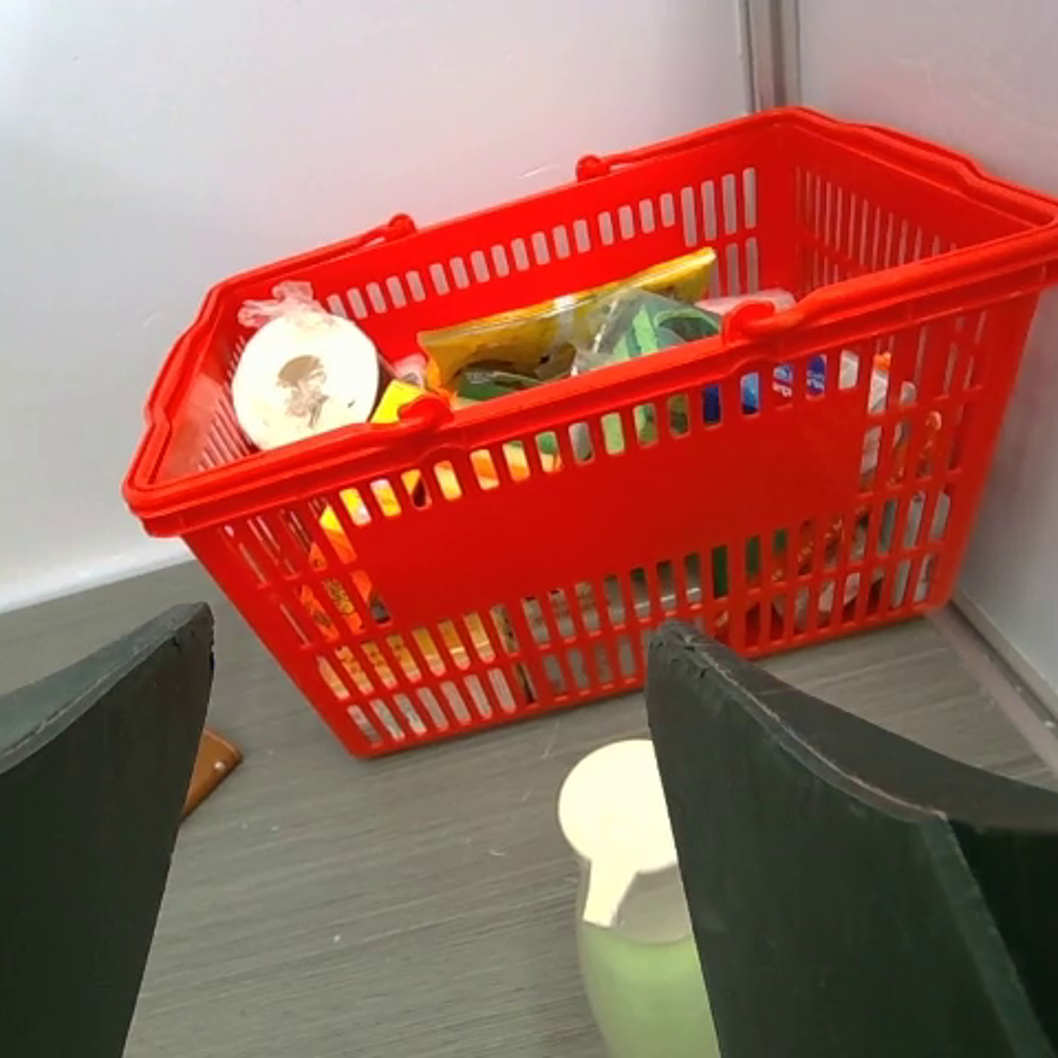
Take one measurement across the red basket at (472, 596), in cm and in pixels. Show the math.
Physical span ≈ 38.4 cm
Edge pixels: (178, 535), (1032, 314)
Span in pixels = √((1032 - 178)² + (535 - 314)²) = 882 px
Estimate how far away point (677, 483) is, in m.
0.411
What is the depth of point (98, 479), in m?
0.793
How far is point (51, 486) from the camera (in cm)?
79.4
